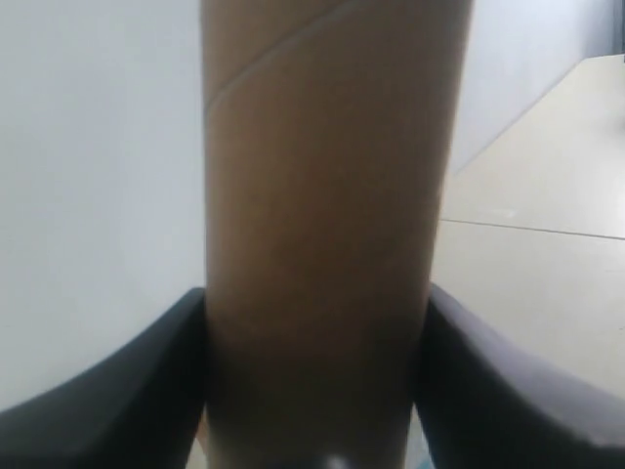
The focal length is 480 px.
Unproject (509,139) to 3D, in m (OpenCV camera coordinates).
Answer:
(0.538, -0.199, 1.310)

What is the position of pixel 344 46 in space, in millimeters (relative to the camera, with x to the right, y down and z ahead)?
(6, -27, 79)

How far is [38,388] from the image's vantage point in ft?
1.702

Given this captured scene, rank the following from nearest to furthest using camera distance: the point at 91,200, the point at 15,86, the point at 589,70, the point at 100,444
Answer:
the point at 100,444, the point at 15,86, the point at 91,200, the point at 589,70

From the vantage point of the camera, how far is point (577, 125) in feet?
4.142

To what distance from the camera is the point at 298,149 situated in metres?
0.084

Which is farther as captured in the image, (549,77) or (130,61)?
(549,77)

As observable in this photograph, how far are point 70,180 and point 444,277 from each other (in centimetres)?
62.5

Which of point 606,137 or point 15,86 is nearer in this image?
point 15,86

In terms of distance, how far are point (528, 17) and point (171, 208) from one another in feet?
3.395

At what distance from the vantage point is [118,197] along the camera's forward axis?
55.4 centimetres

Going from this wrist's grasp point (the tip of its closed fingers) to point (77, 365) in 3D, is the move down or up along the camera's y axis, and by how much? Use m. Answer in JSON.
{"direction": "down", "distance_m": 0.140}

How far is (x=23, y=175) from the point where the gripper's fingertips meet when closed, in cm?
47.7

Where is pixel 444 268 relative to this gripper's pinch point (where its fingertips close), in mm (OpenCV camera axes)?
(247, 71, 772)

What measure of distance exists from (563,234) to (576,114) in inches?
23.43

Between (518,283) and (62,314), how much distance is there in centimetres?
66.5

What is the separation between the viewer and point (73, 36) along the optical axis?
1.641 feet

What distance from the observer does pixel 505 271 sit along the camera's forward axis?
83.2 centimetres

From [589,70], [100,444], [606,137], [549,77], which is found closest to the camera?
[100,444]

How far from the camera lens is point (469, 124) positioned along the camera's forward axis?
1.174 metres

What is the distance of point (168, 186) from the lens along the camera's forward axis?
59.4 cm

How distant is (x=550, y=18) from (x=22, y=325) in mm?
1336

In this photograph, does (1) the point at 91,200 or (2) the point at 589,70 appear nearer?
(1) the point at 91,200

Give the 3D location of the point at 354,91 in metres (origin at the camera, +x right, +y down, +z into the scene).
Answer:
(0.007, -0.020, 0.081)

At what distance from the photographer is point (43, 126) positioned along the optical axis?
49.7cm

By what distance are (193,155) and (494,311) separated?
50.5 centimetres

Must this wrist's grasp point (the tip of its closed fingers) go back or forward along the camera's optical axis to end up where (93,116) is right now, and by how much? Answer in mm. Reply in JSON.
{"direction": "forward", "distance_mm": 404}
